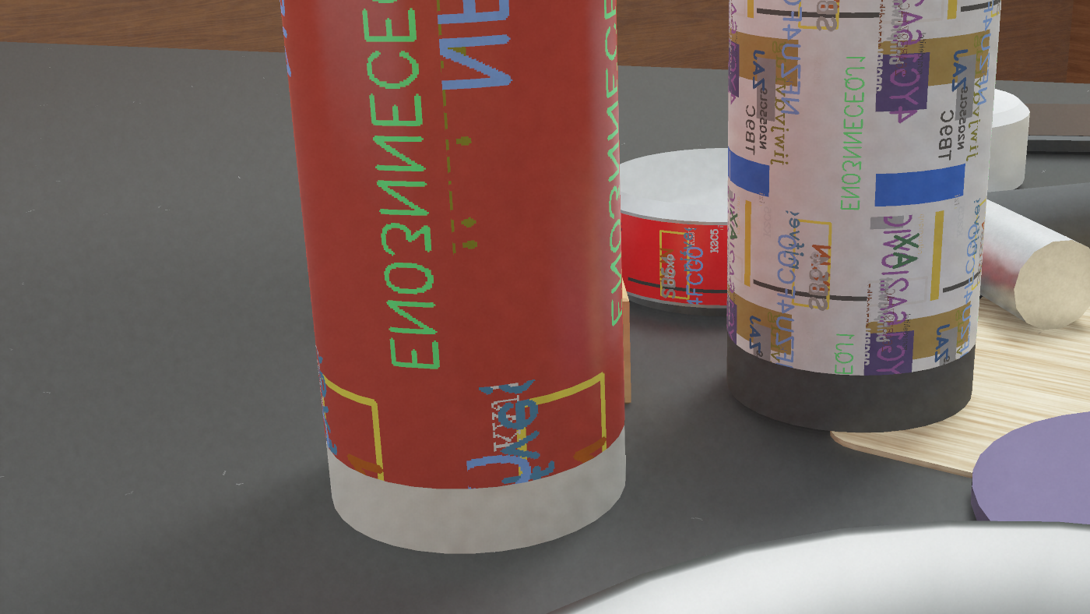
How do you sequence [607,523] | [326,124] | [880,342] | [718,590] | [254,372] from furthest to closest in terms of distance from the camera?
[254,372] > [880,342] > [607,523] > [326,124] > [718,590]

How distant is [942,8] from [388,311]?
13.7cm

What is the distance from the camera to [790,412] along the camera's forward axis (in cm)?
32.5

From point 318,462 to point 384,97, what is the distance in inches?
4.29

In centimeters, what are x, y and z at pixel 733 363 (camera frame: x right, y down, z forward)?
(4.9, 1.5, 34.0)

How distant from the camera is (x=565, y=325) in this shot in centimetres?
26.6

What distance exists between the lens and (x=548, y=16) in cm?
24.5

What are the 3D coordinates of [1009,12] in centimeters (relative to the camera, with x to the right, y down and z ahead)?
(141.1, -89.6, 401.9)

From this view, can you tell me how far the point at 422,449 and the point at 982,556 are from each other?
0.359 ft

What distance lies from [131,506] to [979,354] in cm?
22.5

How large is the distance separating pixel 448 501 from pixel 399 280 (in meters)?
0.048

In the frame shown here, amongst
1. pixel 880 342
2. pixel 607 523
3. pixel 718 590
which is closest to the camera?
pixel 718 590

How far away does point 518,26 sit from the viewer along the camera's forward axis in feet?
0.795

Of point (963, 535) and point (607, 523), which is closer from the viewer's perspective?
point (963, 535)

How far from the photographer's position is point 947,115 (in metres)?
0.296

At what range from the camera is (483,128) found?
0.246 m

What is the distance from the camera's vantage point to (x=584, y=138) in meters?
0.258

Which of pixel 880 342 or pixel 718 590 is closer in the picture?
pixel 718 590

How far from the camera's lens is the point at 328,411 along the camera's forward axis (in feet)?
0.934

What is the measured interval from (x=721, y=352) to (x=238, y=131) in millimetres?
405

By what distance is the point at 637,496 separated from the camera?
0.971ft

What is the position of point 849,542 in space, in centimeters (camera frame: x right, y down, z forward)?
(5.2, 4.0, 22.5)

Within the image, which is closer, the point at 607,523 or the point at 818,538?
the point at 818,538
